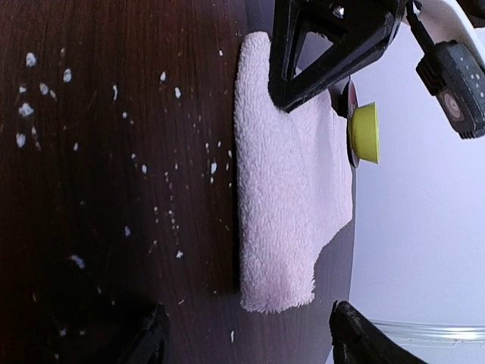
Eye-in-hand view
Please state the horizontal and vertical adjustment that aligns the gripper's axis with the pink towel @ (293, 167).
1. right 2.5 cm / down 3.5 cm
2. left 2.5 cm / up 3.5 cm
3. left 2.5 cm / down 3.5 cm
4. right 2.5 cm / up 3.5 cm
4.
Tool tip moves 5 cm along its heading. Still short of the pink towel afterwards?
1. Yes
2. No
1.
